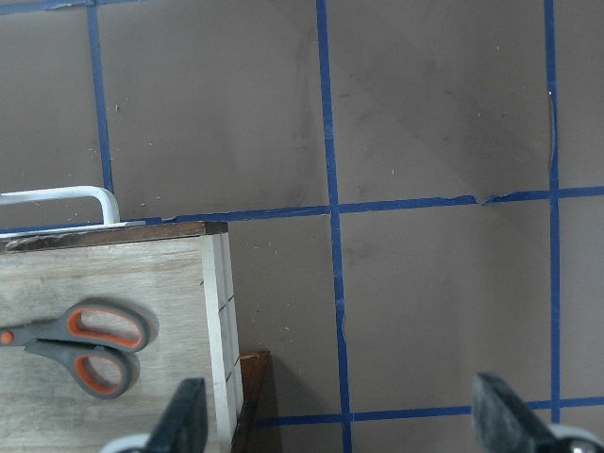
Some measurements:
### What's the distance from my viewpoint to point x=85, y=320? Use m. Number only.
0.364

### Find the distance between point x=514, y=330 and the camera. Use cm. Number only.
48.6

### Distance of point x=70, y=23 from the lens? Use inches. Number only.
17.9

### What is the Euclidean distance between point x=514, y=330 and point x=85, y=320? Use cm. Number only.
43.5

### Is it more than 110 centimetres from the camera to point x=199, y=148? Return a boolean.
false

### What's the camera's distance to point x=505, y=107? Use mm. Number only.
460

